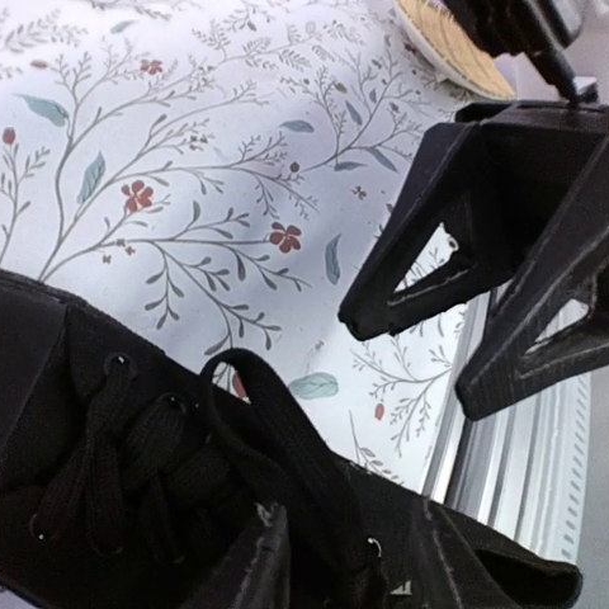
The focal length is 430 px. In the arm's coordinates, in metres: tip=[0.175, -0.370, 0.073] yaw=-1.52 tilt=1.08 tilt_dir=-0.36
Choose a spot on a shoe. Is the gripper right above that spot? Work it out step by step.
Shoe: at (113, 481)
Where the gripper would land: (341, 517)
Gap right in the image ≈ -0.051 m
Gap up in the image ≈ 0.005 m
Image right, in the arm's axes = (cos(yaw), sin(yaw)) = (cos(-1.52), sin(-1.52)) = (0.051, -0.999)
Image up, in the arm's axes = (-sin(yaw), cos(yaw)) = (0.999, 0.051)
Move = gap right × image right + gap up × image up = -0.051 × (0.051, -0.999) + 0.005 × (0.999, 0.051) = (0.002, 0.051) m
Target = tip + move = (0.175, -0.370) + (0.002, 0.051) = (0.177, -0.319) m
Distance to move = √(0.002² + 0.051²) = 0.051 m
Lined up (within 0.02 m)? 0.051 ≥ 0.02, so no
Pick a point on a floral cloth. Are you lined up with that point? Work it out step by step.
Floral cloth: at (189, 164)
Where the gripper would land: (341, 517)
Gap right in the image ≈ -0.044 m
Gap up in the image ≈ 0.147 m
Image right, in the arm's axes = (cos(yaw), sin(yaw)) = (cos(-1.52), sin(-1.52)) = (0.051, -0.999)
Image up, in the arm's axes = (-sin(yaw), cos(yaw)) = (0.999, 0.051)
Move = gap right × image right + gap up × image up = -0.044 × (0.051, -0.999) + 0.147 × (0.999, 0.051) = (0.145, 0.051) m
Target = tip + move = (0.175, -0.370) + (0.145, 0.051) = (0.320, -0.319) m
Distance to move = √(0.145² + 0.051²) = 0.154 m
Lined up (within 0.02 m)? 0.154 ≥ 0.02, so no
